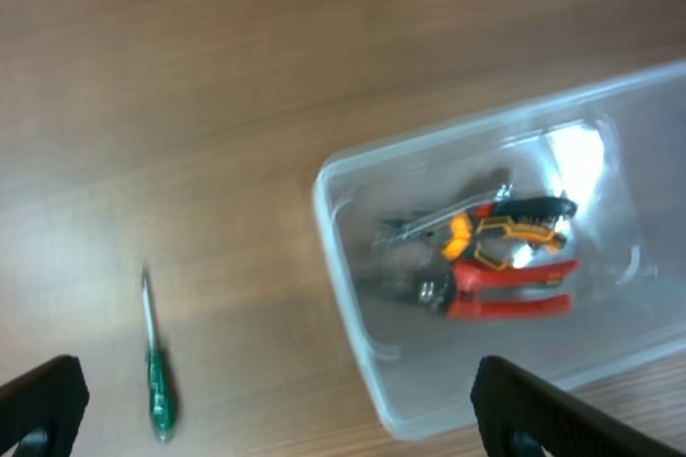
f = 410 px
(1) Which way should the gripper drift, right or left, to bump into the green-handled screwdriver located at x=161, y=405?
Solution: left
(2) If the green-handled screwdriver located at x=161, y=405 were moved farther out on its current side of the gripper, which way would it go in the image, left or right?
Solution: left
